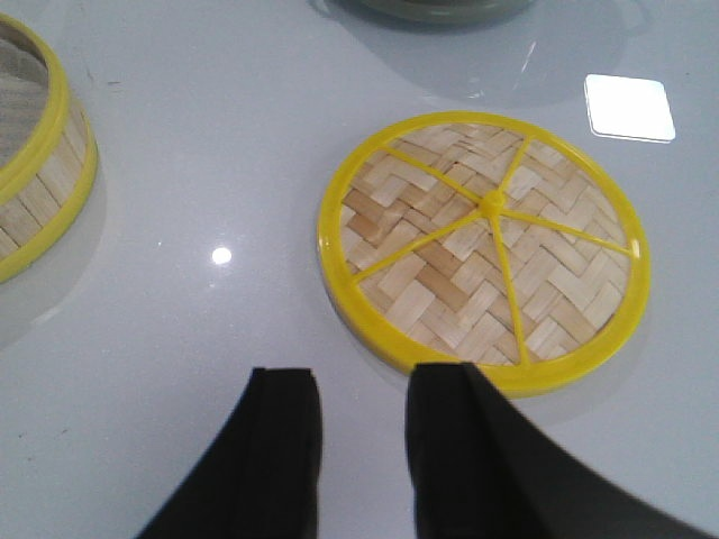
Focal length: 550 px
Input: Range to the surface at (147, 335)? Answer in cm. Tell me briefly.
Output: Looking through the camera, the surface at (147, 335) is about 34.2 centimetres away.
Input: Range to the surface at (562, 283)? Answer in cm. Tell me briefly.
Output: Looking through the camera, the surface at (562, 283) is about 34.1 centimetres away.
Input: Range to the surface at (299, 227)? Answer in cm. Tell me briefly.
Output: Looking through the camera, the surface at (299, 227) is about 39.0 centimetres away.
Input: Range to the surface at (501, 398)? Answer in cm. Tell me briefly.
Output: Looking through the camera, the surface at (501, 398) is about 9.8 centimetres away.
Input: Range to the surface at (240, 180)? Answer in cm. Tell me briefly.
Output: Looking through the camera, the surface at (240, 180) is about 41.0 centimetres away.
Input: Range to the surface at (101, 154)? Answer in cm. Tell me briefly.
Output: Looking through the camera, the surface at (101, 154) is about 41.5 centimetres away.
